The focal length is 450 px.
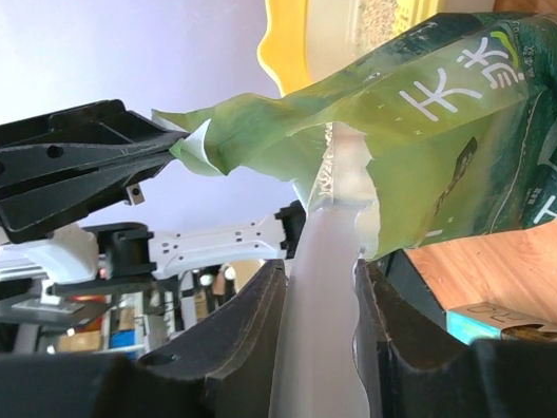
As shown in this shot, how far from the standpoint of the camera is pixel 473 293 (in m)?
0.489

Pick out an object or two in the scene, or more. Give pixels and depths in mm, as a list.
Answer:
- translucent scoop (326,311): 125 mm

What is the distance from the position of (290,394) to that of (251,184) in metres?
0.925

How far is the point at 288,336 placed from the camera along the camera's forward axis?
12.0 cm

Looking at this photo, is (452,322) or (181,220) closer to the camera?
(452,322)

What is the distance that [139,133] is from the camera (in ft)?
1.025

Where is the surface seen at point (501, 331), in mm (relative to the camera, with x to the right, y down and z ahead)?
(196, 108, 379)

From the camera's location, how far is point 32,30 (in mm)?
753

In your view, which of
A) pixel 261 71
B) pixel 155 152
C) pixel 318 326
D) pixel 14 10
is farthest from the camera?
pixel 261 71

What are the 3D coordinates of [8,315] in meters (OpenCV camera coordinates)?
(-0.476, 0.189, 0.843)

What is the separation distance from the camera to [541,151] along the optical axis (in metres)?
0.266

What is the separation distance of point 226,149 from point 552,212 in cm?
21.7

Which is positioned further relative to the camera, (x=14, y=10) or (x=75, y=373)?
(x=14, y=10)

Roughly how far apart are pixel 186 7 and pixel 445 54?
651mm

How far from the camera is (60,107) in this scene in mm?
835

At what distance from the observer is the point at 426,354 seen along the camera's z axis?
0.070 m

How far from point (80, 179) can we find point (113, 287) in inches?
15.07

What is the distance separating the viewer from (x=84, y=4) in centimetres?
74.7
